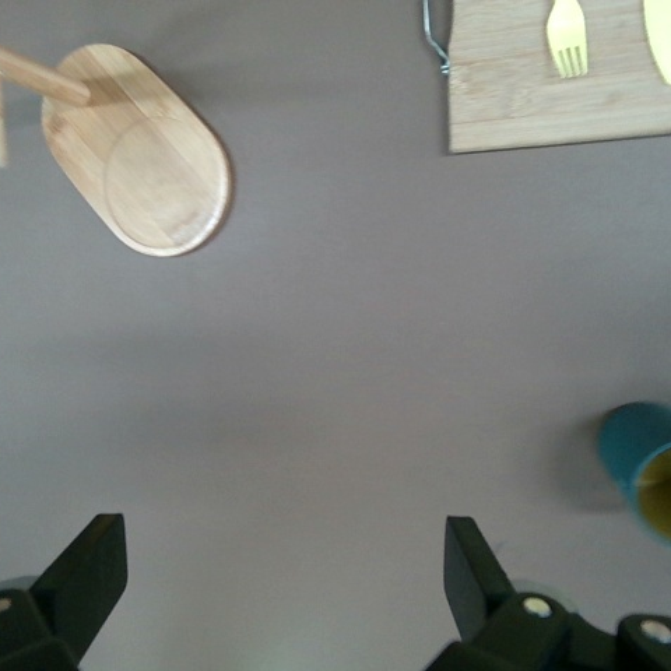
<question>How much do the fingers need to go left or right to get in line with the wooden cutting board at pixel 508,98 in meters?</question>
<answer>0.158 m to the right.</answer>
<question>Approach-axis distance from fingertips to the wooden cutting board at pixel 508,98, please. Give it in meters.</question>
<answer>~0.280 m.</answer>
